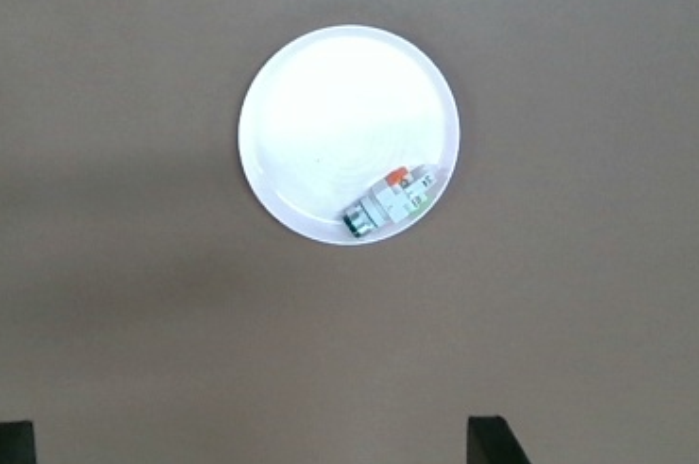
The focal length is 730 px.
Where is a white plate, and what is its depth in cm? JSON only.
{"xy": [348, 132], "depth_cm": 62.1}
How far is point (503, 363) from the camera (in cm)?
65.7
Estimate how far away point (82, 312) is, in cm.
65.0
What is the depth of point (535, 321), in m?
0.651
